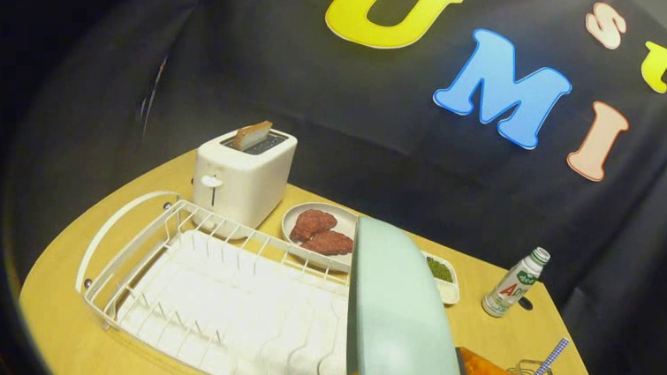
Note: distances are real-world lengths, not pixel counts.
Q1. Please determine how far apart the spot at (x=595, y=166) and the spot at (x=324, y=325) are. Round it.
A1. 0.95 m

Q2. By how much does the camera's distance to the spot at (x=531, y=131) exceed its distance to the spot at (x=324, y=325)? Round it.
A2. 0.30 m

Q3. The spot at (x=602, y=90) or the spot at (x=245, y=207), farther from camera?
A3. the spot at (x=602, y=90)

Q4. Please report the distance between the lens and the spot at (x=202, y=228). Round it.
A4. 0.47 m

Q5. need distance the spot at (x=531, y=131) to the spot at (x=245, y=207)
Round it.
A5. 0.76 m

